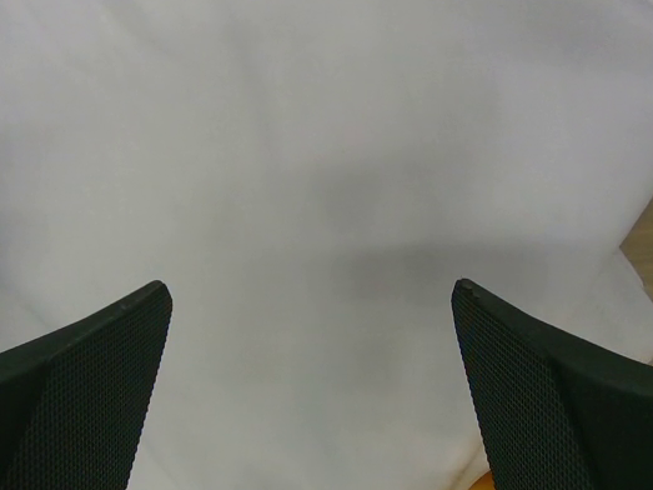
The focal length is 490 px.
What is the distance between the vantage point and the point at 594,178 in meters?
0.200

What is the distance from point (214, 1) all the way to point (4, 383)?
208 mm

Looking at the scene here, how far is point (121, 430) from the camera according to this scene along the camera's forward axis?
11.6 centimetres

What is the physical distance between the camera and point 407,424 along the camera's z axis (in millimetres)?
239

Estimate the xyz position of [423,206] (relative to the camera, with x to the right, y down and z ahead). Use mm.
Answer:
(44, -17, 221)

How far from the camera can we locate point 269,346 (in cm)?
25.3

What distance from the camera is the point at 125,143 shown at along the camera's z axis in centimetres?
25.7

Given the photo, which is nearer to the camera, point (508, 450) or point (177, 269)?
point (508, 450)

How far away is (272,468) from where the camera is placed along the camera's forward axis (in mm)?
264

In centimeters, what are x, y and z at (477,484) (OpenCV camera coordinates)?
(7.0, 11.0, 22.8)

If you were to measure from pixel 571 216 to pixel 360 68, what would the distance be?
4.41 inches

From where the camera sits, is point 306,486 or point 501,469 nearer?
point 501,469

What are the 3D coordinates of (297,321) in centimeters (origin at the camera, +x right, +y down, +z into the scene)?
(-1.4, 3.8, 24.6)

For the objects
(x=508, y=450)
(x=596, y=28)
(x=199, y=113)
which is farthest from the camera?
(x=199, y=113)

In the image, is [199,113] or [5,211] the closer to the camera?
[199,113]

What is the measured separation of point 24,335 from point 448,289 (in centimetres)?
25.1

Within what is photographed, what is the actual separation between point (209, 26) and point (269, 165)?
0.074 m

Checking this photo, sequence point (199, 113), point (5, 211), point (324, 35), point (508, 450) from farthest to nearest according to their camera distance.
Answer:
point (5, 211)
point (199, 113)
point (324, 35)
point (508, 450)

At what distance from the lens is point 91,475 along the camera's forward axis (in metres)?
0.102

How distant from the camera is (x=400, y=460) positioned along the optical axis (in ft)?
0.797

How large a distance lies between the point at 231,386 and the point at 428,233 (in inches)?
5.21

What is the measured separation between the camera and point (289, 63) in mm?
227

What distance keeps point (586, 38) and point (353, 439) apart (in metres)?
0.210
